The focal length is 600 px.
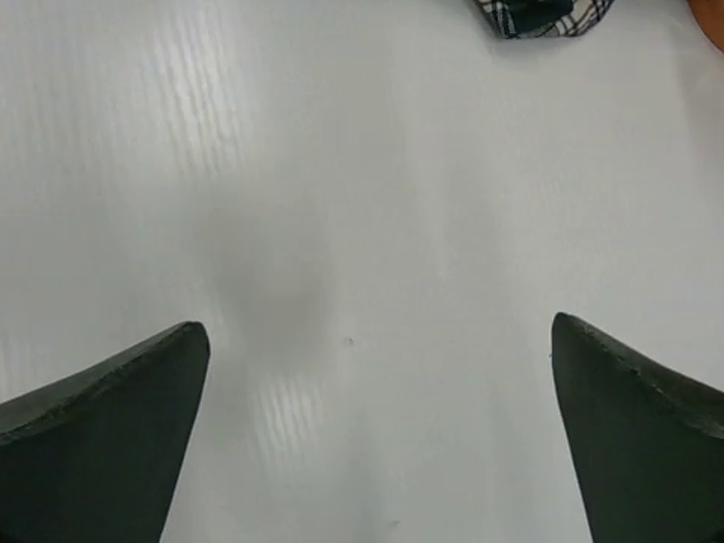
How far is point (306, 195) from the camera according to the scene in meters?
0.274

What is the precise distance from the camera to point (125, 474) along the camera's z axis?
4.27 inches

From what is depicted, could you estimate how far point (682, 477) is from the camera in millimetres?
79

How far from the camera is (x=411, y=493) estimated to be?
0.951 ft

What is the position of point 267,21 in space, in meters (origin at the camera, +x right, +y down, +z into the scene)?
(-0.042, -0.113, 0.268)

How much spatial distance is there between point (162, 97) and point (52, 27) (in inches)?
1.88

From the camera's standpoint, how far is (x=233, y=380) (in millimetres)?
263

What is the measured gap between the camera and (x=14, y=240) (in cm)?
23.6

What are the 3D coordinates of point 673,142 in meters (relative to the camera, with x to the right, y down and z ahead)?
(0.190, -0.079, 0.349)

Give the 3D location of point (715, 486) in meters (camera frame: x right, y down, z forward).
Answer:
(0.043, 0.026, 0.071)

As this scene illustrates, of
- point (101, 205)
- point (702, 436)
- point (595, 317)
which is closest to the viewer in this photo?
point (702, 436)

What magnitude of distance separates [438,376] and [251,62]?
0.171 meters

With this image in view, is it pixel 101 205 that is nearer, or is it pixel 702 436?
pixel 702 436

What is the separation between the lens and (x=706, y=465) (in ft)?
0.239

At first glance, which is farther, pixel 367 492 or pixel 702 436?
pixel 367 492

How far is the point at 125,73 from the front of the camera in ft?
0.817

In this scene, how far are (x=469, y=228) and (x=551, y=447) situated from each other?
126 mm

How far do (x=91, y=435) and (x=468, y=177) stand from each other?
0.238 metres

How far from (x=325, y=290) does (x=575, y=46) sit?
19.9cm

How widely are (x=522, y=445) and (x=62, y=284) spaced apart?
23.1 centimetres

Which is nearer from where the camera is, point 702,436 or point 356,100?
point 702,436

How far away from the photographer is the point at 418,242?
0.292m

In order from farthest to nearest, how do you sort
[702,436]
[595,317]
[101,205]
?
1. [595,317]
2. [101,205]
3. [702,436]
